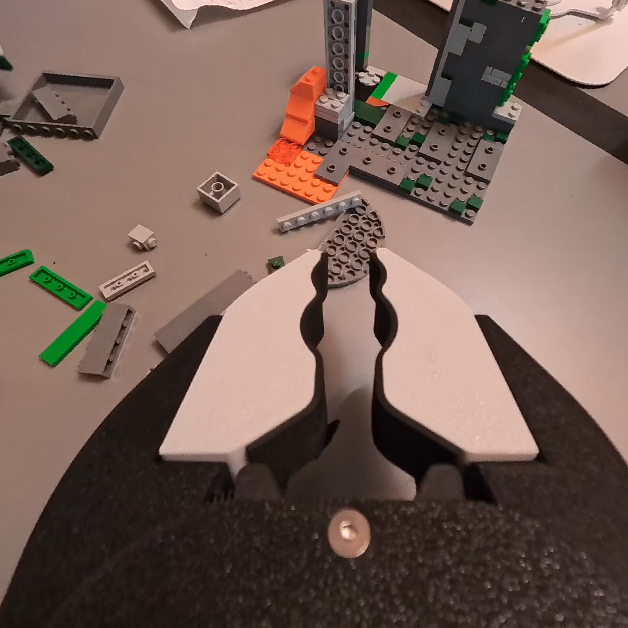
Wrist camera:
I want to know how far the point at (170, 335) is from the camera.
1: 375 millimetres
2: 172 millimetres
Answer:
2: 172 millimetres
How much distance separates the camera from the point at (335, 31)?
1: 176 millimetres
2: 417 millimetres
3: 271 millimetres
Answer:
1: 176 millimetres
Tell me the distance between the point at (23, 533) and the point at (335, 31).
1: 256 millimetres
2: 444 millimetres
Answer:
1: 256 millimetres
The point at (164, 379) is how far from the camera?
1: 145 millimetres
2: 47 millimetres
3: 256 millimetres
4: 82 millimetres
Answer:
4: 82 millimetres
